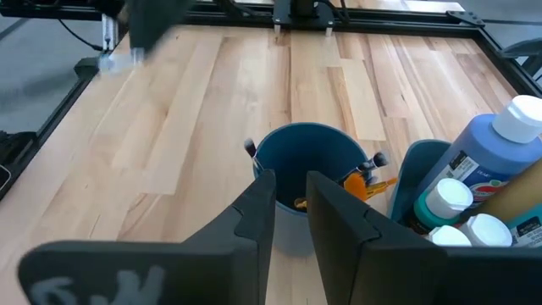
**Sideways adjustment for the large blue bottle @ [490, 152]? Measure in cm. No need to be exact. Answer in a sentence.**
For the fingers to line up with the large blue bottle @ [490, 152], the hand should shift 15 centimetres to the right.

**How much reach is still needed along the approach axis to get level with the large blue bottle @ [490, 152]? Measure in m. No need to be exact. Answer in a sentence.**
Looking down the gripper's axis, the fingertips are behind the large blue bottle @ [490, 152] by 0.09 metres.

